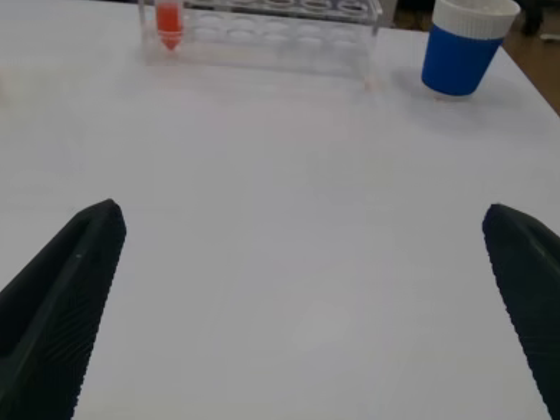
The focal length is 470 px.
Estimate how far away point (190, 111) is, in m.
0.43
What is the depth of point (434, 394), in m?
0.24
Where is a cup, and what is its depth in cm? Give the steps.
Position in the image: (476, 12)
Endpoints: (430, 36), (497, 48)
Apparent size = √((497 - 430)² + (48 - 36)²) = 68 px
True size ≈ 6.4 cm
Distance = focal length · true size / apparent size = 470 · 6.4 / 68 = 44.2 cm
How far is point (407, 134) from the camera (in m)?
0.43
